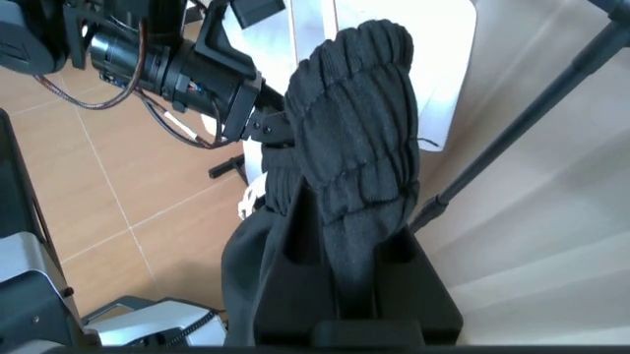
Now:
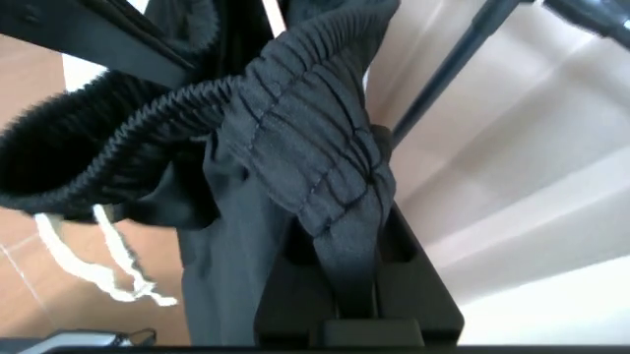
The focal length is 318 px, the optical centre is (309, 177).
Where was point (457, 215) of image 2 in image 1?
[543, 243]
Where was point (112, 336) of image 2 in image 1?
[206, 310]
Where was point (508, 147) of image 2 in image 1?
[609, 178]
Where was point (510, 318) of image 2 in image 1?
out of view
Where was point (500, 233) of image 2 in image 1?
[594, 267]
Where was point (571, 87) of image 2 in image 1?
out of view
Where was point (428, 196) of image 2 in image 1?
[512, 219]
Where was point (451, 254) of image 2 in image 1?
[533, 282]
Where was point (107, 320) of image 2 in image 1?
[200, 296]
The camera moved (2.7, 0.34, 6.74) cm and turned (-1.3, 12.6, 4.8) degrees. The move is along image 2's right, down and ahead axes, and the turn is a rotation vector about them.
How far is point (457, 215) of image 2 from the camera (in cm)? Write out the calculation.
In image 1: (543, 243)
Lens distortion: small
With the camera's turn undone = (543, 243) rotated by (1.3, -12.6, -4.8) degrees = (452, 213)
Disparity in x = 452 − 457 = -5 px, too small to triangulate
Depth by eye ≈ 73.1 cm
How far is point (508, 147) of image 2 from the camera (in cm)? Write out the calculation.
In image 1: (609, 178)
Lens distortion: too large to triangulate
Depth by eye ≈ 55.8 cm
